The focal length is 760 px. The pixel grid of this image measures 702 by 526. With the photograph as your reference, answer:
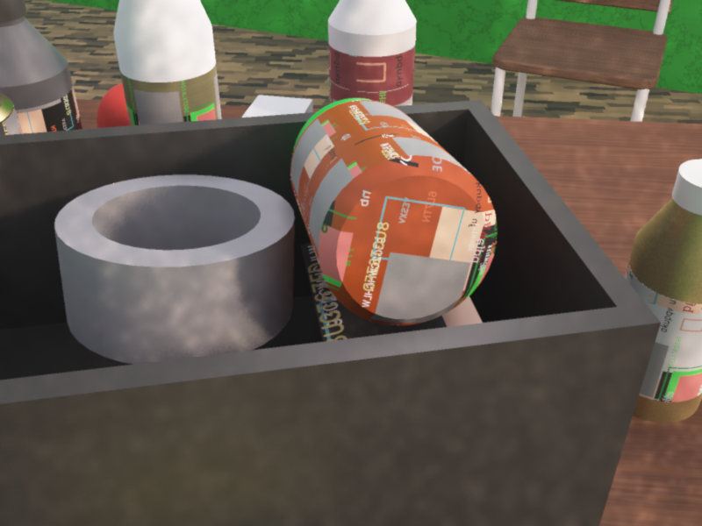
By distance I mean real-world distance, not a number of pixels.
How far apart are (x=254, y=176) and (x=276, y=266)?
0.098 m

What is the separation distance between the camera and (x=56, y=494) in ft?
0.867

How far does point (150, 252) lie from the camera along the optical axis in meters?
0.317

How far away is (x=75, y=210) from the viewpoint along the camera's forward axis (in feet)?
1.154

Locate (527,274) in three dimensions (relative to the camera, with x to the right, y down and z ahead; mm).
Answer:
(83, 6, 360)

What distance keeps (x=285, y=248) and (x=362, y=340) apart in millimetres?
94

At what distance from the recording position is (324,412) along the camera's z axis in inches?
10.44

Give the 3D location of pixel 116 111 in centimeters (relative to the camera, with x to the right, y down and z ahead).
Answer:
(-17.9, -11.5, 58.2)

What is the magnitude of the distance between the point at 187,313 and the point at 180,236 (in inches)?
3.61

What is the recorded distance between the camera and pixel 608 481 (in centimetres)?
31.9

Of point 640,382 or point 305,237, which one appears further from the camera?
point 305,237

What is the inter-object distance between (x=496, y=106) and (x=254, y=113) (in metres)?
1.653

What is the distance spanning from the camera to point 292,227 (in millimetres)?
350

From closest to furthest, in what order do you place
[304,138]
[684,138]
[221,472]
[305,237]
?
[221,472] → [304,138] → [305,237] → [684,138]

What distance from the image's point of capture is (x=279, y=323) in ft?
1.163

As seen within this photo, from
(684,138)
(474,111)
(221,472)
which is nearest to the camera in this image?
(221,472)

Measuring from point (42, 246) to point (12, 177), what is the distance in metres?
0.044

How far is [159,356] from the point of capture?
325mm

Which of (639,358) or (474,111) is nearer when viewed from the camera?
(639,358)

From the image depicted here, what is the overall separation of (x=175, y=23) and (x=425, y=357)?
28.9cm

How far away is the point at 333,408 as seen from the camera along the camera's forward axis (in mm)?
265

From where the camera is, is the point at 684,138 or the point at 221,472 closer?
the point at 221,472

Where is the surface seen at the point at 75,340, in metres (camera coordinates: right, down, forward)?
(-0.158, 0.045, 0.440)
